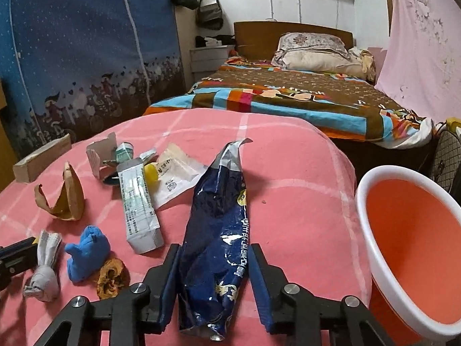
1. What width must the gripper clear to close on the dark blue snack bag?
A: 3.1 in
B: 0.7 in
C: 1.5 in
C: 1.5 in
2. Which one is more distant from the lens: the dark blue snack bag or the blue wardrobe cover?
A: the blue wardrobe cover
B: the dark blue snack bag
A: the blue wardrobe cover
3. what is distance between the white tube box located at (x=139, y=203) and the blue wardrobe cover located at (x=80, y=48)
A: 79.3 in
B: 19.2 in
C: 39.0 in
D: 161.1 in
C: 39.0 in
